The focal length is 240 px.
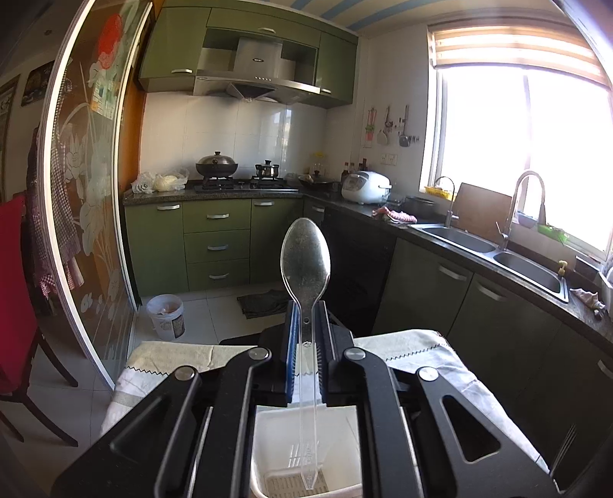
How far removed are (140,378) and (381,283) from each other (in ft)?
3.459

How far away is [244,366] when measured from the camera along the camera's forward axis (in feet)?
0.232

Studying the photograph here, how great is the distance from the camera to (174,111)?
4.814 ft

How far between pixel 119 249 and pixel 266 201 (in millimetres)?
1032

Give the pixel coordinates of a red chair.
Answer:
[15, 307]

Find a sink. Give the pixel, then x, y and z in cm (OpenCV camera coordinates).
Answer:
(495, 252), at (85.9, 0.7, 80.4)

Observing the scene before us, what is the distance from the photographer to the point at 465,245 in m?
0.996

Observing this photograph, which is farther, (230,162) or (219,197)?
(230,162)

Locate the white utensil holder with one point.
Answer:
(268,452)

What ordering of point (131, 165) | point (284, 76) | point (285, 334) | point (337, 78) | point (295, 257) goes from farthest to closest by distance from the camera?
point (284, 76)
point (337, 78)
point (131, 165)
point (295, 257)
point (285, 334)

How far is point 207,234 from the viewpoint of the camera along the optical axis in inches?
58.12

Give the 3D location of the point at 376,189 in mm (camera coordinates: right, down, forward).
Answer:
(458, -386, 1413)

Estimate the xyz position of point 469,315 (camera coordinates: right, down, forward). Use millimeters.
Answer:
(600, 234, 684)

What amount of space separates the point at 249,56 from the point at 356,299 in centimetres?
189.5

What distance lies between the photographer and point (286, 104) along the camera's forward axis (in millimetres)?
1866

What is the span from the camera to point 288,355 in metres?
0.079

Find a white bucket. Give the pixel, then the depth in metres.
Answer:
(167, 316), 1.137 metres

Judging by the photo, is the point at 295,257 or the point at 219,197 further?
the point at 219,197

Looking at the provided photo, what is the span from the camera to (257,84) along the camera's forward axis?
135.3 centimetres

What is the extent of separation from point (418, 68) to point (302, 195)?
135.3cm

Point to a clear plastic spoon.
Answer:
(305, 257)

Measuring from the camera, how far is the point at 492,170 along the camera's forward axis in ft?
3.353

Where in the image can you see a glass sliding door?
(92, 192)
